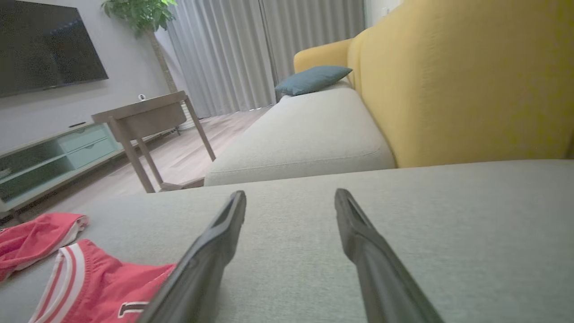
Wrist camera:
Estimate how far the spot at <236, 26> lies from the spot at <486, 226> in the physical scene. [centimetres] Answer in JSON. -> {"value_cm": 401}
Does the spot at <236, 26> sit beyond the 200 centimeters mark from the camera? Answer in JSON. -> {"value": true}
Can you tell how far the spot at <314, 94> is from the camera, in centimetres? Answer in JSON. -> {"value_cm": 142}
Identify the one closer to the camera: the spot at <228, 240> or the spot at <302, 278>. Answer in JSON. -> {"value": "spot at <228, 240>"}
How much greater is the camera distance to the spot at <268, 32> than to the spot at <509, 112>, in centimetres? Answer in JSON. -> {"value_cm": 288}
